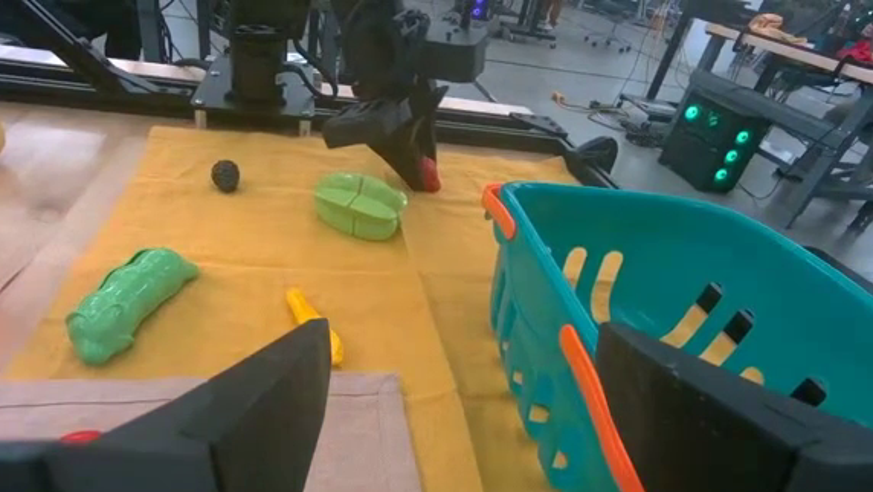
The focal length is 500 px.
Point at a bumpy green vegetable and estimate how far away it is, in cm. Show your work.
Position in the image: (125, 300)
Endpoints: (75, 355), (174, 251)
Apparent size = sqrt((174 - 75)^2 + (355 - 251)^2) = 144 px
Actual size ≈ 7.9 cm
Depth = focal length * actual size / apparent size = 500 * 7.9 / 144 = 27.4 cm
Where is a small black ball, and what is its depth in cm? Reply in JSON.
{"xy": [226, 174], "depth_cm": 40.5}
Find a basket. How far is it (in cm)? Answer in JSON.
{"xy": [660, 320], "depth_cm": 33.6}
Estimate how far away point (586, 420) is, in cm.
19.2
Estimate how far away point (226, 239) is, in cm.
35.6
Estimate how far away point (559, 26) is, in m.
4.877
